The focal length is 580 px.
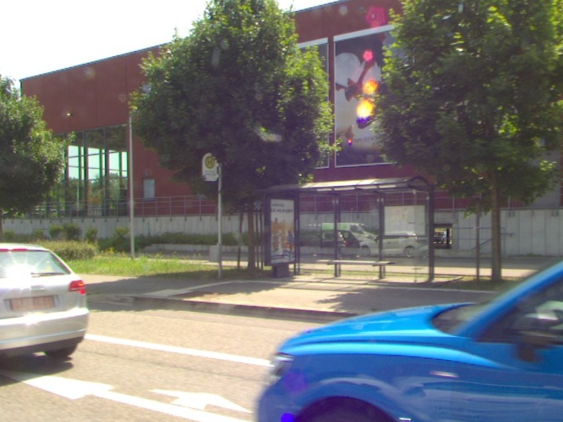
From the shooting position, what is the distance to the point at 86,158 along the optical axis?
41692mm

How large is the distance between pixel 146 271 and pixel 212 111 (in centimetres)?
586

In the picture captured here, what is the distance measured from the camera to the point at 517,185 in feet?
42.1

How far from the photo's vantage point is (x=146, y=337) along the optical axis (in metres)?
8.89

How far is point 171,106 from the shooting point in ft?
51.1

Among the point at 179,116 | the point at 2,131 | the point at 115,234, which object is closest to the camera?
the point at 179,116

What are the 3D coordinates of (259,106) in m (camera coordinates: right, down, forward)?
(-0.57, -2.74, 15.95)

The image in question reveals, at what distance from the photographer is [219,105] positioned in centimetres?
1603

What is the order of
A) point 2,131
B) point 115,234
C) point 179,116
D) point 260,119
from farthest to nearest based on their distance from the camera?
point 115,234 > point 2,131 > point 260,119 > point 179,116

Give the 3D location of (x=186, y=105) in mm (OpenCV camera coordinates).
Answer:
(-2566, -2776, 16203)

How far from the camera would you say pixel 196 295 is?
13.0 m

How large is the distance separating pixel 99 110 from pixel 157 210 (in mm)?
10268

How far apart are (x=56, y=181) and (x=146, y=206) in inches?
395

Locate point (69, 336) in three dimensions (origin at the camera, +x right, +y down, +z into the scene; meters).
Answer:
(-2.40, 1.37, 6.72)

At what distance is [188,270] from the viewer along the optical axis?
61.6 feet

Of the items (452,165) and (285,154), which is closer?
(452,165)

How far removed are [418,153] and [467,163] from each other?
3.74ft

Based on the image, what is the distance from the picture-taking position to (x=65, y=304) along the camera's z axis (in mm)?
6759

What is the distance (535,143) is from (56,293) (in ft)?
37.9

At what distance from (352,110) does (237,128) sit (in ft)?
43.7

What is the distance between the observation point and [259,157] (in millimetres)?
15858

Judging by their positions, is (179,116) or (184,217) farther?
(184,217)
